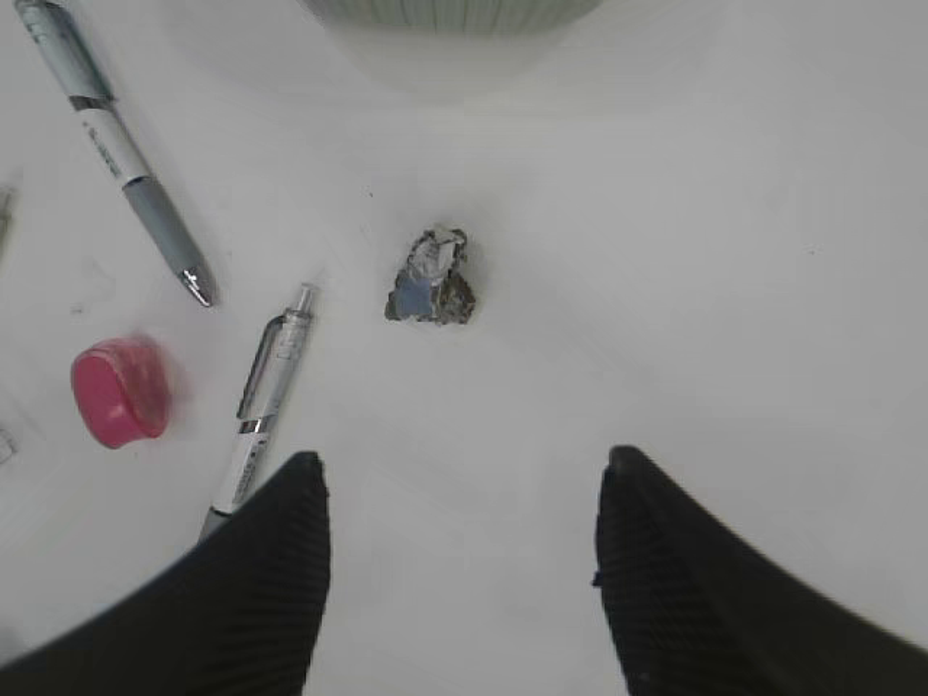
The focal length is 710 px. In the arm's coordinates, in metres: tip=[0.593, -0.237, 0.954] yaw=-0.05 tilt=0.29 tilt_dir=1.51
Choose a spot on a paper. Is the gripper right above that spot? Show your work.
Paper: at (431, 280)
Spot straight below the gripper: (449, 326)
Gap right in the image ≈ -0.007 m
Gap up in the image ≈ 0.022 m
Image right, in the arm's axes = (cos(yaw), sin(yaw)) = (cos(-0.05), sin(-0.05)) = (0.999, -0.050)
Image up, in the arm's axes = (-sin(yaw), cos(yaw)) = (0.050, 0.999)
Move = gap right * image right + gap up * image up = -0.007 * (0.999, -0.050) + 0.022 * (0.050, 0.999) = (-0.006, 0.022) m
Target = tip + move = (0.593, -0.237) + (-0.006, 0.022) = (0.587, -0.215) m
Distance to move = sqrt((-0.006)^2 + 0.022^2) = 0.023 m
Lined up (within 0.02 m)? 0.023 >= 0.02, so no
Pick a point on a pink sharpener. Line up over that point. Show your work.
Pink sharpener: at (121, 393)
Spot straight below the gripper: (449, 326)
Gap right in the image ≈ -0.117 m
Gap up in the image ≈ -0.019 m
Image right, in the arm's axes = (cos(yaw), sin(yaw)) = (cos(-0.05), sin(-0.05)) = (0.999, -0.050)
Image up, in the arm's axes = (-sin(yaw), cos(yaw)) = (0.050, 0.999)
Move = gap right * image right + gap up * image up = -0.117 * (0.999, -0.050) + (-0.019) * (0.050, 0.999) = (-0.118, -0.013) m
Target = tip + move = (0.593, -0.237) + (-0.118, -0.013) = (0.475, -0.250) m
Distance to move = sqrt((-0.118)^2 + (-0.013)^2) = 0.119 m
Already lined up (within 0.02 m)? 0.119 >= 0.02, so no
